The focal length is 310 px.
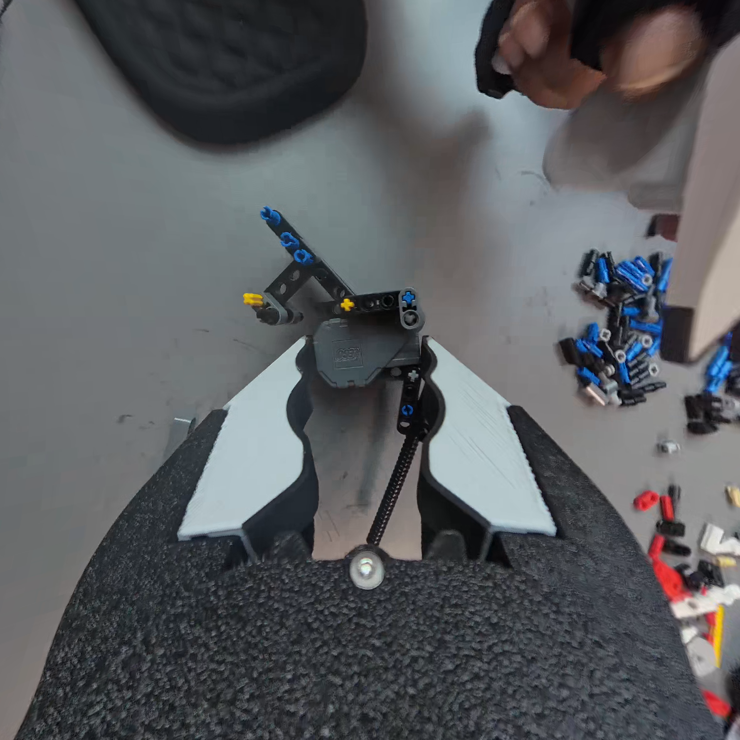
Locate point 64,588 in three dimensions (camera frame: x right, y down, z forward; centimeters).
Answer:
(-14.8, 10.6, 15.0)

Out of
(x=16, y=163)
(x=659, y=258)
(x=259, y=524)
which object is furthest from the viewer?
(x=659, y=258)

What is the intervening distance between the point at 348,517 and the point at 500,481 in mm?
123

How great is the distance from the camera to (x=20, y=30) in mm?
147

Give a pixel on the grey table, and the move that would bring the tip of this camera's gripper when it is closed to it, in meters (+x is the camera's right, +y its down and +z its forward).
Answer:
(120, 280), offset (-0.124, -0.030, 0.002)

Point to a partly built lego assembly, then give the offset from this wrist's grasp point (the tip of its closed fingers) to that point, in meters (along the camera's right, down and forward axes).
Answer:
(344,360), offset (-0.011, 0.010, -0.021)

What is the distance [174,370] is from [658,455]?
0.971ft

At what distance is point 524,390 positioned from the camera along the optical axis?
7.41 inches

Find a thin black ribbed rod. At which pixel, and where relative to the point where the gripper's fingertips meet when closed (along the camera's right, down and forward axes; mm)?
[394,488], offset (11, 68, -13)

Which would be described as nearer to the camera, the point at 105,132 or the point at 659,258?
the point at 105,132

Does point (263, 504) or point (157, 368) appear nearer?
point (263, 504)

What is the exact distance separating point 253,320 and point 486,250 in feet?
0.459

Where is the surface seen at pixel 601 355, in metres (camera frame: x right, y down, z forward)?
(0.142, -0.009, 0.191)

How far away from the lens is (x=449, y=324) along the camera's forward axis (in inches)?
7.13

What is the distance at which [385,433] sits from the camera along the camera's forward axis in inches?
6.91

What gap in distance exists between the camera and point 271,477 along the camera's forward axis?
71 mm

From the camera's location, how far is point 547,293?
19.0 cm

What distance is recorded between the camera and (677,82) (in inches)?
2.83

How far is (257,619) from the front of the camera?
1.81 inches

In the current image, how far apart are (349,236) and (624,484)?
0.229 metres
